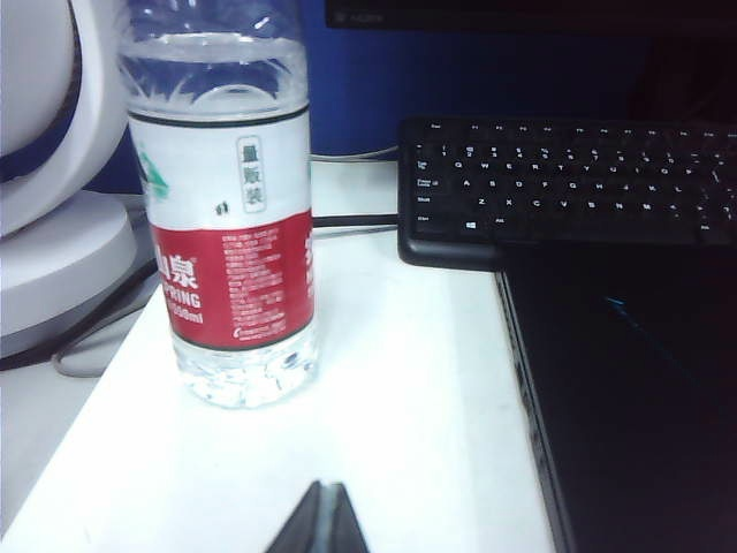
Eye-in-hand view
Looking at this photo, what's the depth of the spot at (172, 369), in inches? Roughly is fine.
10in
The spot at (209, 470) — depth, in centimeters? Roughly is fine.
20cm
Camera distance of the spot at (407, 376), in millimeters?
253mm
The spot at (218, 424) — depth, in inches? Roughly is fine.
9in
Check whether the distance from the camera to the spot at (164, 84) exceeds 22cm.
no
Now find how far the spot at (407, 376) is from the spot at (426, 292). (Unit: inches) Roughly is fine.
3in
